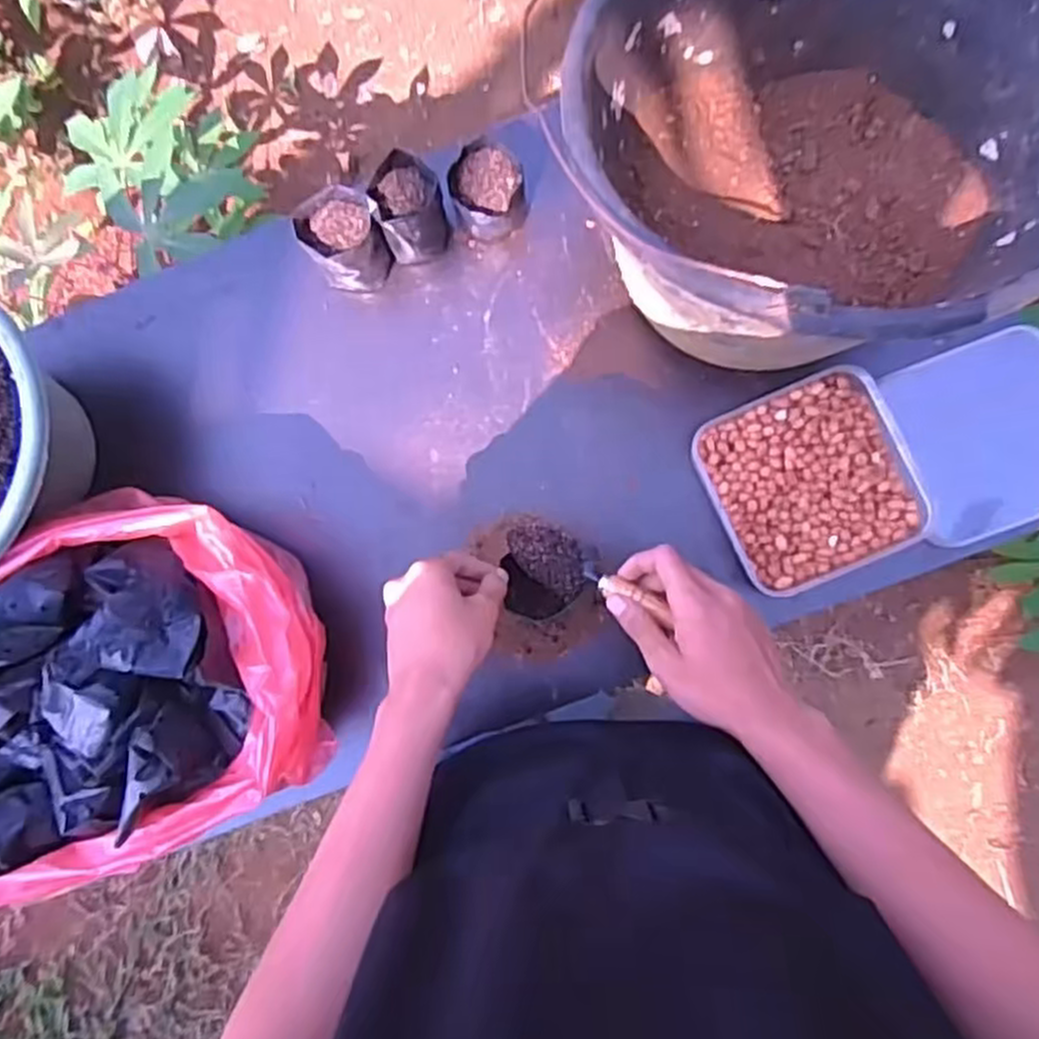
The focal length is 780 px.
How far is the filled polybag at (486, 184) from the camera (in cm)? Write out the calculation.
Endpoints: (485, 141), (485, 241)
Real size ~ 8.6 cm
Size in the image = 241 - 141 = 100 px
Distance from the camera = focal length * real size / size in the image = 780 * 8.6 / 100 = 67.1 cm
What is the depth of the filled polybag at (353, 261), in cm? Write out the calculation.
Endpoints: (318, 191), (369, 293)
Real size ~ 9.7 cm
Size in the image = sqrt((369 - 318)**2 + (293 - 191)**2) = 114 px
Distance from the camera = focal length * real size / size in the image = 780 * 9.7 / 114 = 66.4 cm
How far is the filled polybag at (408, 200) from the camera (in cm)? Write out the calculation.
Endpoints: (391, 151), (432, 261)
Real size ~ 10.0 cm
Size in the image = sqrt((432 - 391)**2 + (261 - 151)**2) = 117 px
Distance from the camera = focal length * real size / size in the image = 780 * 10.0 / 117 = 66.7 cm
